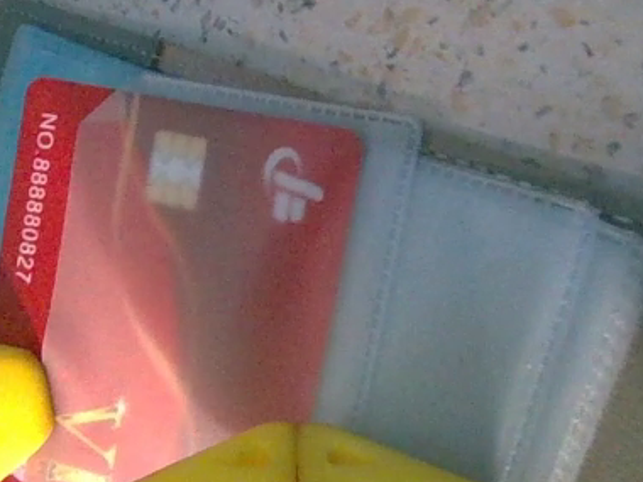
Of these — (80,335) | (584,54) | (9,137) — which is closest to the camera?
(584,54)

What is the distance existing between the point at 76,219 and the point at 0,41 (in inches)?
3.19

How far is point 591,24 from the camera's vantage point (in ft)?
0.269

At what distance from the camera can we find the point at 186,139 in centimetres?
9.8

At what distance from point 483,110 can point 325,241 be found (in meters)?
0.028

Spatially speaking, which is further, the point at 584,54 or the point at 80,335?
the point at 80,335

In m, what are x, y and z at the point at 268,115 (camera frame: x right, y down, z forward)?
(-0.008, -0.018, 0.096)

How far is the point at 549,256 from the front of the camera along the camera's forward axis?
3.30 inches

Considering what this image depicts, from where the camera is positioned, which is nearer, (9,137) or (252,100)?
(252,100)

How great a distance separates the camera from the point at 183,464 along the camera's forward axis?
7.8 centimetres

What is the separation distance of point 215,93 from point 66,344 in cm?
4.6

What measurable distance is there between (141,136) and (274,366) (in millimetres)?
40

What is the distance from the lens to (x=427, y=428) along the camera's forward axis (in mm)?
89

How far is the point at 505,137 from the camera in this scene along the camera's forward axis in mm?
88

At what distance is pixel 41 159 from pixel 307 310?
0.048 metres

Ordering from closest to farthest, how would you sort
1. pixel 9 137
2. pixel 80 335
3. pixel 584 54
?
pixel 584 54, pixel 80 335, pixel 9 137

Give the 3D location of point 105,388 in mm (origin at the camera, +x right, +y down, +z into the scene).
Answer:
(-34, 23, 104)

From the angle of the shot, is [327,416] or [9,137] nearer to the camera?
[327,416]

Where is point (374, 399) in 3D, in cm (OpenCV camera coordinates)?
(0.7, 2.2, 9.3)

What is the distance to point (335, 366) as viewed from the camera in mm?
95

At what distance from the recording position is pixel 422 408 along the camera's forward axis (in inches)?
3.54

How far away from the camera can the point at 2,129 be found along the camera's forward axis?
0.154 metres

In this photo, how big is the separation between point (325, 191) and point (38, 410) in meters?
0.057
